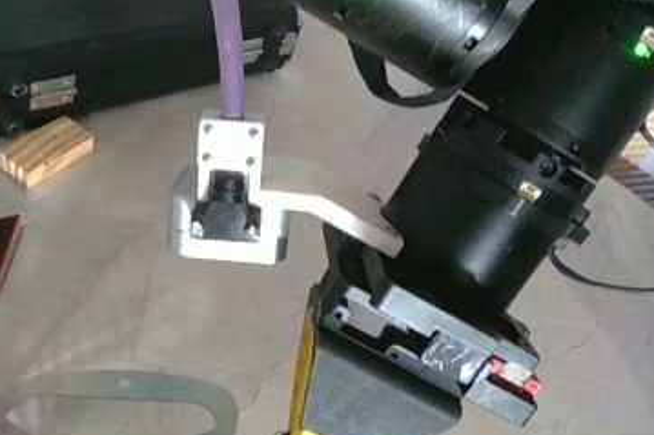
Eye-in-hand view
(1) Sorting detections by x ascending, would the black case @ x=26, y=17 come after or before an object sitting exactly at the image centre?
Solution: Before
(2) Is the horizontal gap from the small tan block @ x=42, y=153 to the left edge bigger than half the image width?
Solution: No
